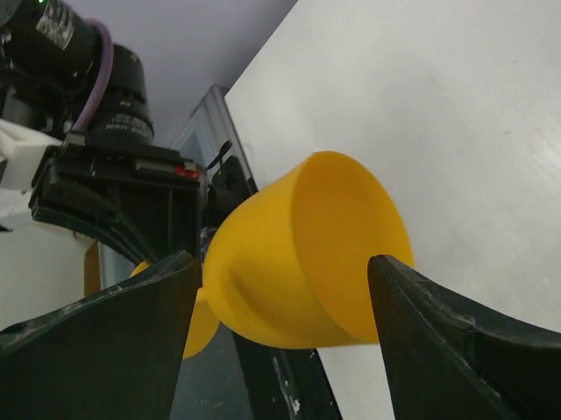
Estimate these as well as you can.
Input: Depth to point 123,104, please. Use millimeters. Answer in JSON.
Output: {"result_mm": 282}
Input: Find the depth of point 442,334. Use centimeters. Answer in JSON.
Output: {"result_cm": 7.6}
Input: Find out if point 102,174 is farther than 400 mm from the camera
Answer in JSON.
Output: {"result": false}
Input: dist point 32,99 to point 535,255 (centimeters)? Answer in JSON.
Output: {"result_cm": 41.0}
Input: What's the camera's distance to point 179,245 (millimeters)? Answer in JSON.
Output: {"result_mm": 278}
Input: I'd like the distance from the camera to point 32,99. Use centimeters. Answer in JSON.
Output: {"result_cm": 27.3}
